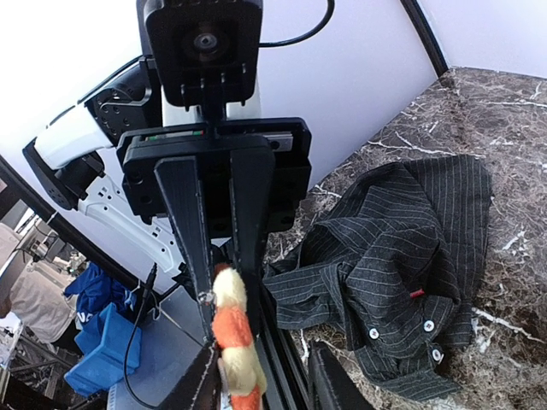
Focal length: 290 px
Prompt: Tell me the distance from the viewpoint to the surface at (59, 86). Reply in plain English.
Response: Close to 18.7 inches.

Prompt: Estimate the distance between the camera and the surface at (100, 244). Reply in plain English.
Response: Roughly 25.4 inches.

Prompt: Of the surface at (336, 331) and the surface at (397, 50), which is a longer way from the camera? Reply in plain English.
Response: The surface at (397, 50) sits farther back.

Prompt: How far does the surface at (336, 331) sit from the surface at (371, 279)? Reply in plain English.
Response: Best guess: 5.7 inches.

